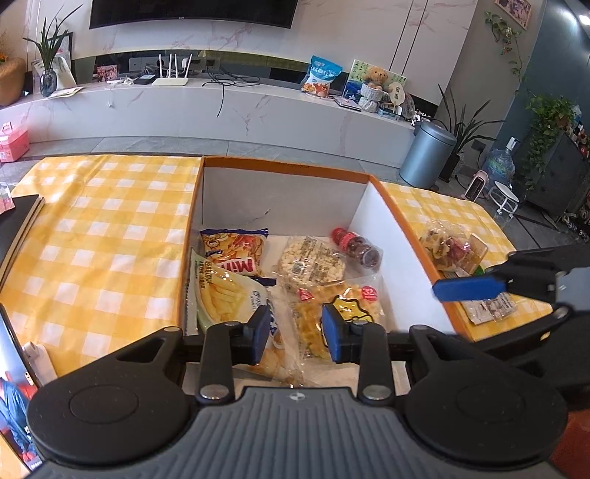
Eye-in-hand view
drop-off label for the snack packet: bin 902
**How far off is the point at pixel (357, 245) from whoever took this picture? Round it.**
13 in.

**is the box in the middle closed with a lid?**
No, it's open at the top.

**How far is the chip bag at pixel (236, 250) from me, looking through this camera? Round it.**
11 in.

**What is the depth value of point (263, 9)? Round it.**
42 in.

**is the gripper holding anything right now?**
It doesn't appear to be holding anything; its jaws are open over the packets.

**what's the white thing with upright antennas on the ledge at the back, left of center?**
a wifi router

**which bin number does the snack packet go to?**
It goes to bin 902.

